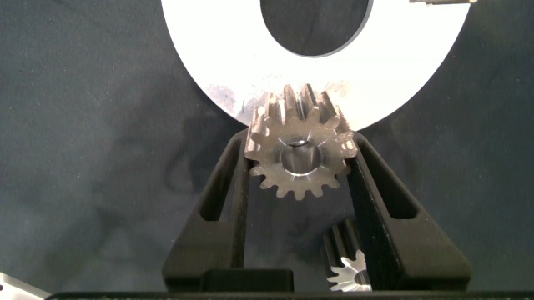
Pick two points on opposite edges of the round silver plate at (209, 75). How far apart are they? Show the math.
Real size ≈ 12.3 cm
Edges: (184, 65), (439, 65)
Apparent size = 439 - 184 = 255 px
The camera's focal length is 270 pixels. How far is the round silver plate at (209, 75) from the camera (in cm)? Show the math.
Distance from the camera = focal length * real size / apparent size = 270 * 12.3 / 255 = 13.0 cm
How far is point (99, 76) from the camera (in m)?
0.14
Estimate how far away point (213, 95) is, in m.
0.14
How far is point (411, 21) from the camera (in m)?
0.12
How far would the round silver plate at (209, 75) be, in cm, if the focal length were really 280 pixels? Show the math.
Distance from the camera = focal length * real size / apparent size = 280 * 12.3 / 255 = 13.5 cm
